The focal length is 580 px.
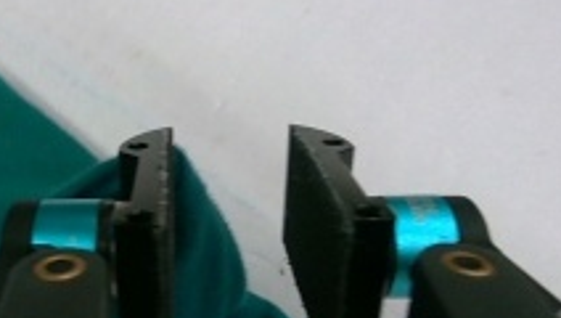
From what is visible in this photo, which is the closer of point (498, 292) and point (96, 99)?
point (498, 292)

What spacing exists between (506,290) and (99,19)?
183mm

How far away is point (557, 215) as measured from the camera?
17.3cm

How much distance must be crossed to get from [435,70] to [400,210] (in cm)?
12.2

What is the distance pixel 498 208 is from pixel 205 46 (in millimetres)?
108

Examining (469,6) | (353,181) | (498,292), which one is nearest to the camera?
(498,292)

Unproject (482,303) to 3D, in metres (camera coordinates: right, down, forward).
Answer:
(0.023, 0.017, 0.070)

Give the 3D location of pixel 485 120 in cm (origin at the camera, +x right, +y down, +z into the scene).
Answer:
(6.1, -1.1, 19.0)

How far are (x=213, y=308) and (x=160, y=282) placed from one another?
46 millimetres

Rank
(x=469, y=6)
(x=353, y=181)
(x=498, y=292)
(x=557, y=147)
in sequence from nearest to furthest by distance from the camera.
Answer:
(x=498, y=292)
(x=353, y=181)
(x=557, y=147)
(x=469, y=6)

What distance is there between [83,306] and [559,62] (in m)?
0.183

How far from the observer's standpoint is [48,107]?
19.3 centimetres

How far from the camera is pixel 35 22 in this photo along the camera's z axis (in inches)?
8.41

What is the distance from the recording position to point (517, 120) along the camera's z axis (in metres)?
0.190

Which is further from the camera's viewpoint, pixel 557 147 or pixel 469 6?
pixel 469 6

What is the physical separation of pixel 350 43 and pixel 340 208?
12.7cm

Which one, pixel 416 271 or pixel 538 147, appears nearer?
pixel 416 271

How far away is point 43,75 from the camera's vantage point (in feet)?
0.657

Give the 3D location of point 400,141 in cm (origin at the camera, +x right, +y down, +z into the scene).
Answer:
(3.6, -0.5, 18.6)

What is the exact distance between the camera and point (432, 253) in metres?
0.079

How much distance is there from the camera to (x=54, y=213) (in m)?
0.080

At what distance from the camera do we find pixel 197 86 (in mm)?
197

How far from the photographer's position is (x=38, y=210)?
0.080m
